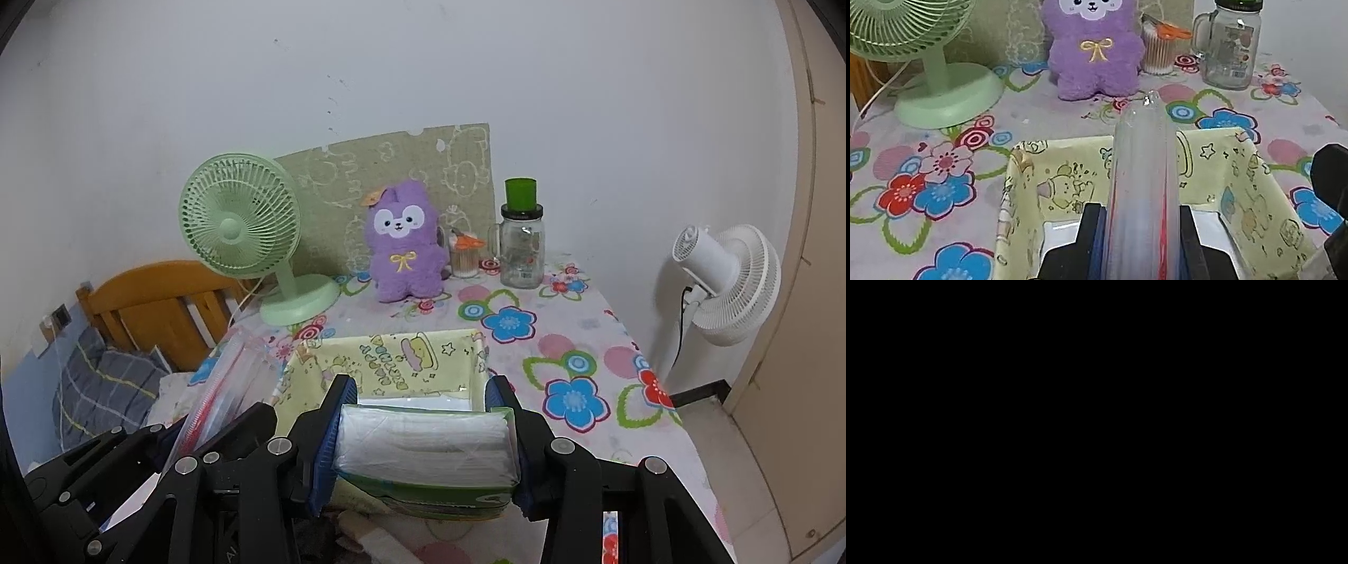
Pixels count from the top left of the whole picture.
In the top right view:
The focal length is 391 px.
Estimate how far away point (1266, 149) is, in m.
0.460
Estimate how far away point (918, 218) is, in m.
0.347
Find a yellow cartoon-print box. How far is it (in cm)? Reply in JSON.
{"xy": [1243, 179], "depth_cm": 30.8}
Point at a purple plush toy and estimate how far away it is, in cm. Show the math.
Pixel: (1091, 36)
Endpoints: (1048, 34), (1137, 20)
Span in pixels = sqrt((1137 - 1048)^2 + (34 - 20)^2) = 90 px
Actual span ≈ 13.0 cm
Distance from the camera = focal length * actual span / span in pixels = 391 * 13.0 / 90 = 56.5 cm
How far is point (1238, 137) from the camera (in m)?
0.321
